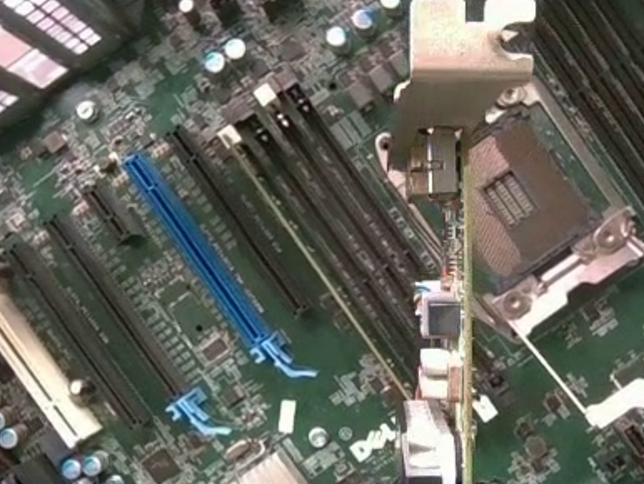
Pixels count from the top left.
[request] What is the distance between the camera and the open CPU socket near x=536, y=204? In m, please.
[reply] 0.263
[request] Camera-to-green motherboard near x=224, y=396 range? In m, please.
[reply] 0.275
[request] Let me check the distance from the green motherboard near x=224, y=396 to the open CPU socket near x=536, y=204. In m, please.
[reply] 0.151
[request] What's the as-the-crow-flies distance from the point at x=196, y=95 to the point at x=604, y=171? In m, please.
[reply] 0.171
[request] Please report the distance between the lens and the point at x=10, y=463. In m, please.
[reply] 0.281
